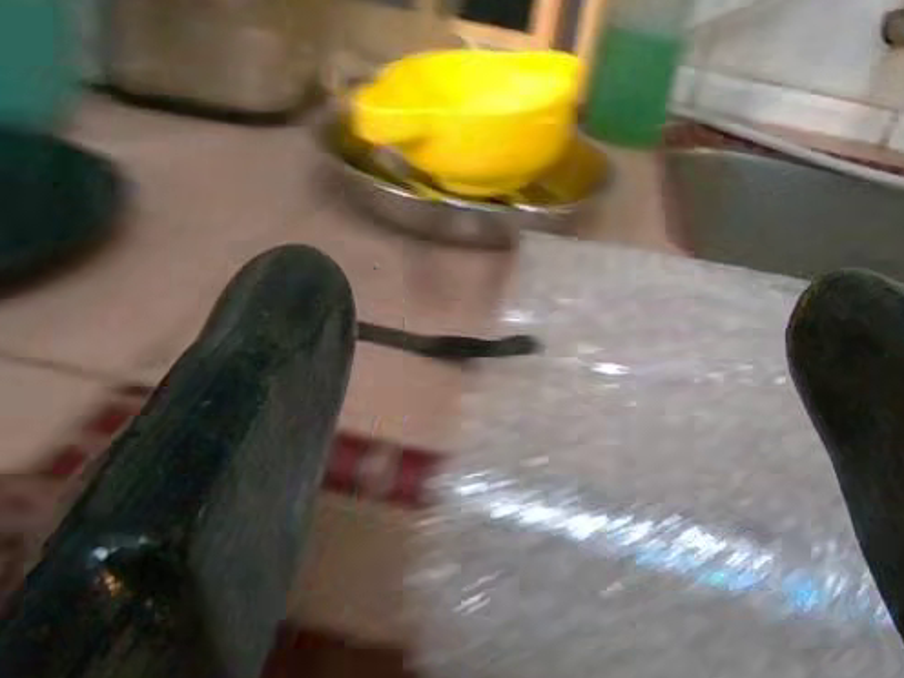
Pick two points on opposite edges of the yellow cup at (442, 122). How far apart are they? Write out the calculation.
Real size: about 11.3 cm
Edges: (353, 120), (572, 126)
Size in the image = sqrt((572 - 353)^2 + (126 - 120)^2) = 219 px
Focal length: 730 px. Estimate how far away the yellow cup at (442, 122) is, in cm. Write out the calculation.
Depth = focal length * real size / size in the image = 730 * 11.3 / 219 = 37.7 cm
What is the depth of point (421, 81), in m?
0.401
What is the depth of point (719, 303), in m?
0.305
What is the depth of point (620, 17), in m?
0.503
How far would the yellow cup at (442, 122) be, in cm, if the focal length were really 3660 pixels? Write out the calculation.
Depth = focal length * real size / size in the image = 3660 * 11.3 / 219 = 188.8 cm
